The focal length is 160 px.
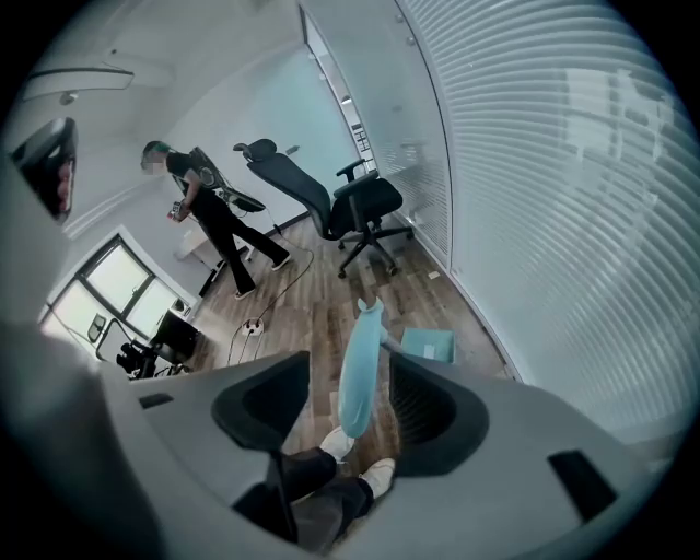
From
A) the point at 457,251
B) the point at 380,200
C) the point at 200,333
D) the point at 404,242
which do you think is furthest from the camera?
the point at 200,333

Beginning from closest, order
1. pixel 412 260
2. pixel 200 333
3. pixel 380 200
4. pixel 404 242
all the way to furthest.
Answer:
pixel 380 200
pixel 412 260
pixel 404 242
pixel 200 333

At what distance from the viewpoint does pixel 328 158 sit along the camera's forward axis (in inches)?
82.14

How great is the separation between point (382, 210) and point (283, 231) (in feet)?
7.413

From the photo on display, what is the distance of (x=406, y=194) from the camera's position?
1120mm

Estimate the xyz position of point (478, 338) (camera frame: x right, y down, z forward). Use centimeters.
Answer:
(59.3, 29.7, 62.2)

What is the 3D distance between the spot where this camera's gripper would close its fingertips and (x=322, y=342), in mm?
944

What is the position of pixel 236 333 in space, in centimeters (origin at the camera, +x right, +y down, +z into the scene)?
(-106.0, 54.7, 131.2)

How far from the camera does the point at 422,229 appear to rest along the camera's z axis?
1.110 metres

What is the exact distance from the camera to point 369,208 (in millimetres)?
882

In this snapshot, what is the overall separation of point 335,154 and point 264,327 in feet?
7.809

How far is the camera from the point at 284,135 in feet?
5.831

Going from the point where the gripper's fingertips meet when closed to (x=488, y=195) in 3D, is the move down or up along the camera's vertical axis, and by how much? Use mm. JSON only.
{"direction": "up", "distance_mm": 307}

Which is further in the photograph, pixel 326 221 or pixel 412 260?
pixel 412 260

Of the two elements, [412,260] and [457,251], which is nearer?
[457,251]

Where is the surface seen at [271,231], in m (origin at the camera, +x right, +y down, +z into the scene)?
(-1.400, -0.771, 2.721)

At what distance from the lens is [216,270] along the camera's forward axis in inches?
105.39

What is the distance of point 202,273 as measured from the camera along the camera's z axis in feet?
7.937

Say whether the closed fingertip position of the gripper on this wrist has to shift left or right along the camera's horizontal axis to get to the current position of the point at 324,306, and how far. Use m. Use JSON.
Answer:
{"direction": "left", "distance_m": 0.181}

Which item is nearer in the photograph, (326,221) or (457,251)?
(457,251)

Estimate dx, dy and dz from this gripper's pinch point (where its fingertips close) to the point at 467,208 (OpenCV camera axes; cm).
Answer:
(46.7, -31.3, 43.5)

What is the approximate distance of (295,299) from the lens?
1.336 m

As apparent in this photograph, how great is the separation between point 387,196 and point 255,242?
4.942ft

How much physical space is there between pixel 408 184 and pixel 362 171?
1.627m

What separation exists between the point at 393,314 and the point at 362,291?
287 mm

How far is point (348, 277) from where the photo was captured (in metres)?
1.273

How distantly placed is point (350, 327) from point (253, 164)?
107.8 centimetres
